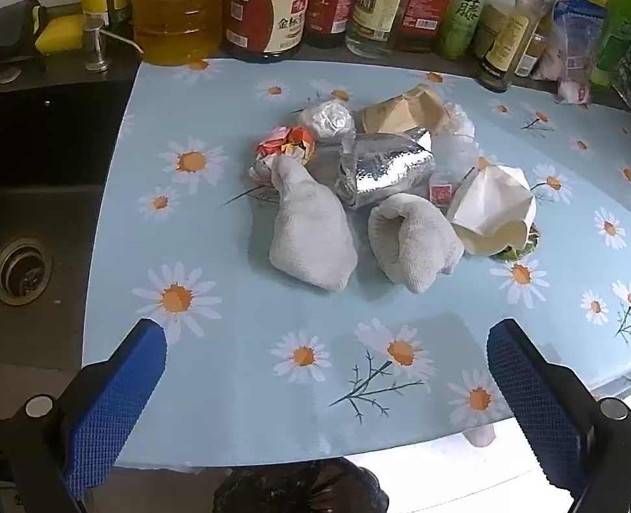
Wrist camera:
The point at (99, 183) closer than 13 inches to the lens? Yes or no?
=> No.
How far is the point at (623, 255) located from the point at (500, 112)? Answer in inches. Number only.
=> 9.9
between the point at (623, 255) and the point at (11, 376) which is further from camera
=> point at (623, 255)
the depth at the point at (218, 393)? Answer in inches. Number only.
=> 10.4
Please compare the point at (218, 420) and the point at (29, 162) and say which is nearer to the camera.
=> point at (218, 420)
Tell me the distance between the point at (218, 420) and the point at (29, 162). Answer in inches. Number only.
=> 18.7
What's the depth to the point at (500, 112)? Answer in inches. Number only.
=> 18.6
